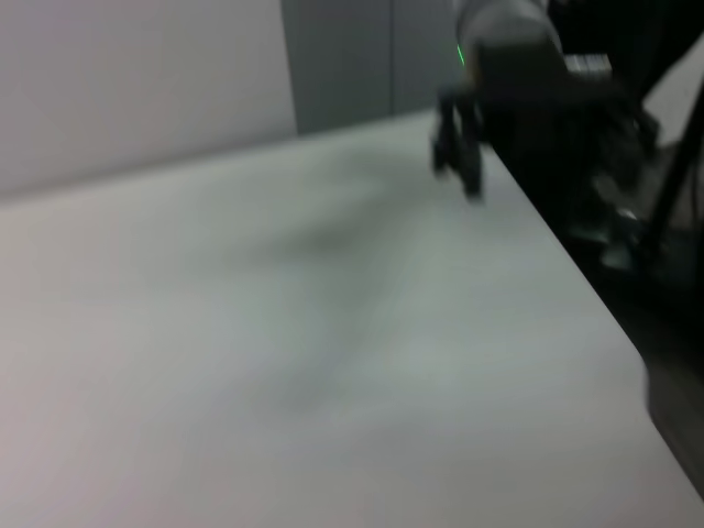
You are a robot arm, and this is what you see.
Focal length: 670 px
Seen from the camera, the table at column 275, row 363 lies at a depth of 56.6 cm.
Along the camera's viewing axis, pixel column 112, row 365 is 57.6 cm out.
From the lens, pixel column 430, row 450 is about 50.5 cm away.
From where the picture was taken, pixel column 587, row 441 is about 50.3 cm away.
